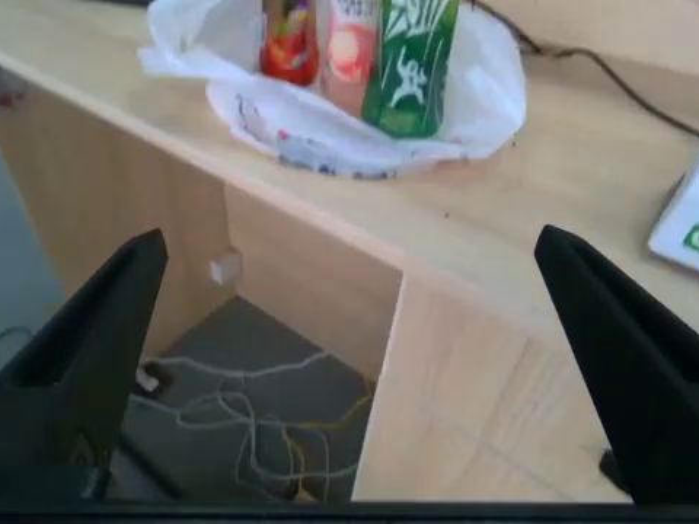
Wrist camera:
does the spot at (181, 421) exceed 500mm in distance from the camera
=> Yep
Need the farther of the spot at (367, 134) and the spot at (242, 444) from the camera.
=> The spot at (242, 444)
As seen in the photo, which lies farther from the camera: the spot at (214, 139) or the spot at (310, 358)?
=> The spot at (310, 358)
